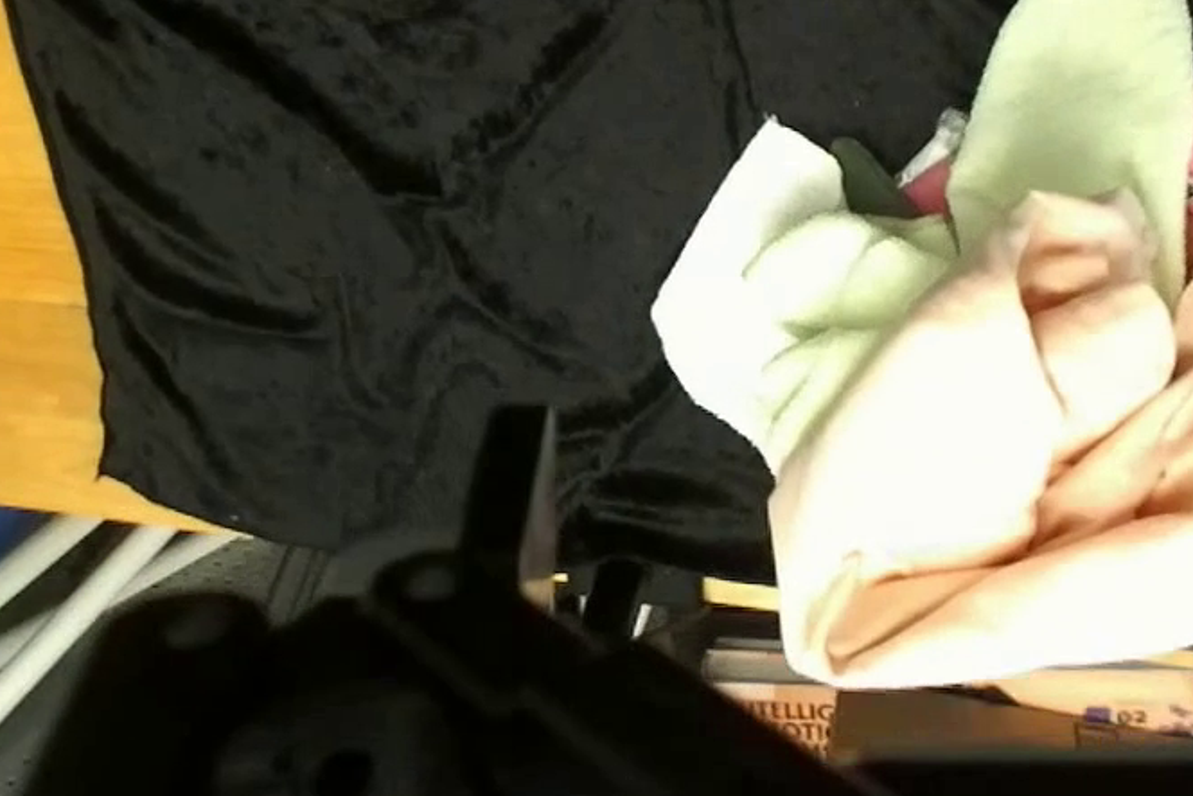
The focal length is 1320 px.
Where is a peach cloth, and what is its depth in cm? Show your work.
Location: (1010, 507)
Opposite edges: (1086, 202), (1128, 657)
Apparent span = √((1128 - 1086)² + (657 - 202)²) = 457 px
Actual span ≈ 16.2 cm
Depth = focal length · actual span / apparent span = 1320 · 16.2 / 457 = 46.8 cm
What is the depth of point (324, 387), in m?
0.703
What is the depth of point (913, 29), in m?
0.545
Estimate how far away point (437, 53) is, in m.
0.594
